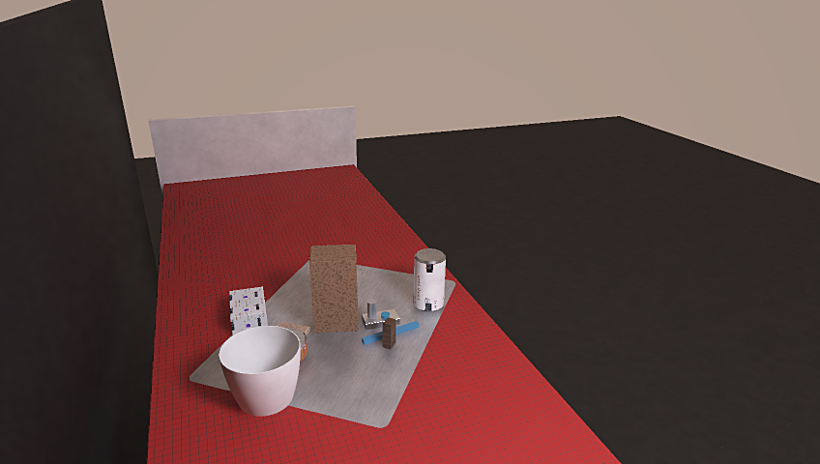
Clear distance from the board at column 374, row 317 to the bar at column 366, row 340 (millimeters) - 17 millimetres
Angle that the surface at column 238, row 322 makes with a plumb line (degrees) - 0°
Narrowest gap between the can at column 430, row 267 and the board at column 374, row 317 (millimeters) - 50 millimetres
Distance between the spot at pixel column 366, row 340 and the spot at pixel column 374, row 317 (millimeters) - 70 millimetres
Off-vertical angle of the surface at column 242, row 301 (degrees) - 90°
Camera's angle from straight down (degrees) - 65°
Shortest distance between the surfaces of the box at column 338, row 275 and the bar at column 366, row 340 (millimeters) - 36 millimetres
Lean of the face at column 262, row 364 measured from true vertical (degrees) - 14°
